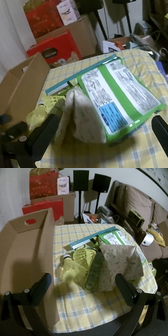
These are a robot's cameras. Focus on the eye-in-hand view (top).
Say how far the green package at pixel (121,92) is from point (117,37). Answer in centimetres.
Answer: roughly 81.7 centimetres
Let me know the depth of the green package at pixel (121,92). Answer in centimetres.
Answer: roughly 23.5 centimetres
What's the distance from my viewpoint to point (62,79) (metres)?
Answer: roughly 0.389 metres
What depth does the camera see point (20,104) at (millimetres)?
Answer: roughly 280 millimetres
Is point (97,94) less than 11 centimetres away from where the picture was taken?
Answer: no
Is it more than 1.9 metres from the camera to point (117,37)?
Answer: no
